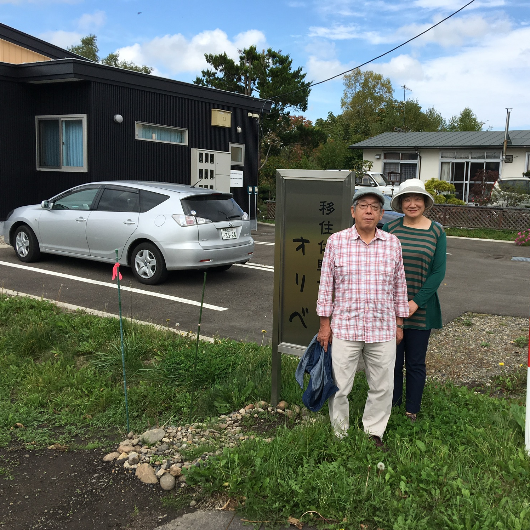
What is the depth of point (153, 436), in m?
3.930
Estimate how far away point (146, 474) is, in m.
3.506
